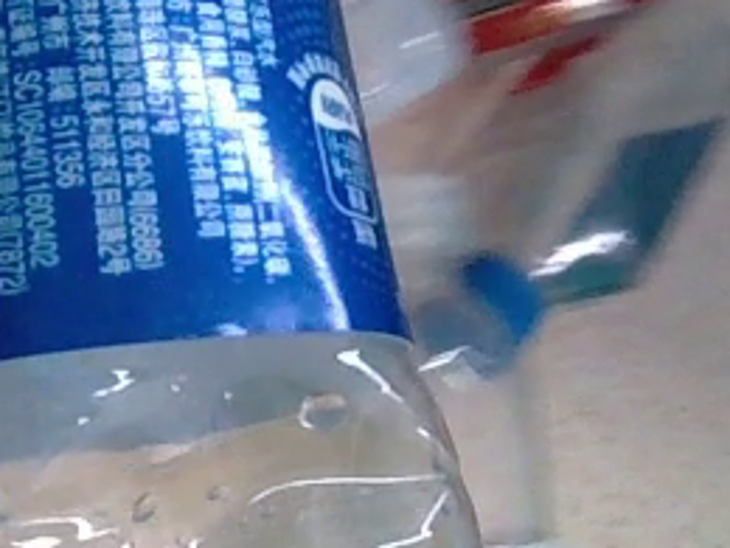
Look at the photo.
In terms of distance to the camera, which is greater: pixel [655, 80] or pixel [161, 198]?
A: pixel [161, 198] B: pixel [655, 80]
B
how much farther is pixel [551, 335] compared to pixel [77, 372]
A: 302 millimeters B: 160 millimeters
A
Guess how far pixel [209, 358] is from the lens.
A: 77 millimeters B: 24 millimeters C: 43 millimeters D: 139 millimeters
A
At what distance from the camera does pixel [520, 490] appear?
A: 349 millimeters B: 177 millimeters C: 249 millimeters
A
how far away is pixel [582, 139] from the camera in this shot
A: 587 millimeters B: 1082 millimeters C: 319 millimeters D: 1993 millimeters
C
